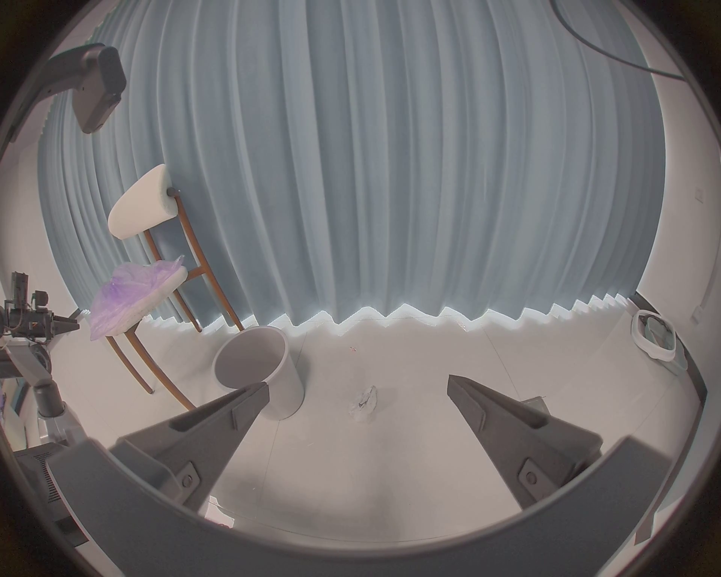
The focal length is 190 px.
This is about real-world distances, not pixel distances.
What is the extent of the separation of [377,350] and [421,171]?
0.67 meters

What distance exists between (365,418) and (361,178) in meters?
0.76

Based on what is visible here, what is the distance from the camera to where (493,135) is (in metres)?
0.42

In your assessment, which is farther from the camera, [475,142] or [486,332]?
[486,332]

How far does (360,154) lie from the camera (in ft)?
1.76

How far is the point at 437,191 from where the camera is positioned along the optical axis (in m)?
0.56

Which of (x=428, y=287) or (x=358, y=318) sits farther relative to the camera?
(x=358, y=318)

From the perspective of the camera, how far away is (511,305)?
801 mm

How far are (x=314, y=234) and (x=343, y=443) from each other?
68.9cm

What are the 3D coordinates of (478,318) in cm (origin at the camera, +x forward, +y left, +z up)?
(84.6, -56.5, -13.8)

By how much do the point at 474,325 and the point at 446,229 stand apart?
486 mm

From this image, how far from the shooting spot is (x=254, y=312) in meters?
0.84

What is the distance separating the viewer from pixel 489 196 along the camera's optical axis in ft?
1.80

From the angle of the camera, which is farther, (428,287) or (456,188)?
(428,287)

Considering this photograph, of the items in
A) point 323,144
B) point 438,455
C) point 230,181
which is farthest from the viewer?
point 230,181

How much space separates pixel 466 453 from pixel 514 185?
85.0 centimetres

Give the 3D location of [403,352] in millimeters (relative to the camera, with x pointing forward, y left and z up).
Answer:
(736, -167, -245)

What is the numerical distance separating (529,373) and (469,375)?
25.3cm

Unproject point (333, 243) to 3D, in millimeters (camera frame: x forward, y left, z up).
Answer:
(646, 91, 157)

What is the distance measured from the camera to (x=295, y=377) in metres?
0.52

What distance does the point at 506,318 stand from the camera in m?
0.82

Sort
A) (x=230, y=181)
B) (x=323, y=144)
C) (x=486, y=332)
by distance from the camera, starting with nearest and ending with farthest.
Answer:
(x=323, y=144)
(x=230, y=181)
(x=486, y=332)

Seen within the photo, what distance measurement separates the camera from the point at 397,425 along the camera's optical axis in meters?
0.50
